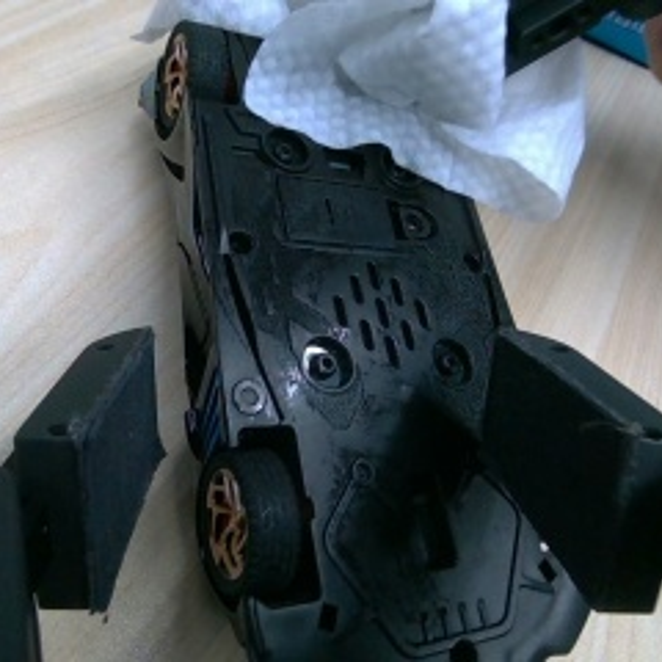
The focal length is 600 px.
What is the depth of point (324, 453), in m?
0.09
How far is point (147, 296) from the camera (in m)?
0.14
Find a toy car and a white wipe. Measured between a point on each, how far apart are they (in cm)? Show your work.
Toy car: pixel (379, 558), depth ~ 8.3 cm
White wipe: pixel (379, 70), depth ~ 11.7 cm
Offset in the image plane ~ 8.3 cm
Depth offset = 11.7 - 8.3 = 3.4 cm
Straight-line distance = sqrt(offset in the image plane**2 + depth offset**2) = sqrt(8.3**2 + 3.4**2) = 9.0 cm
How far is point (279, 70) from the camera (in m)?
0.11
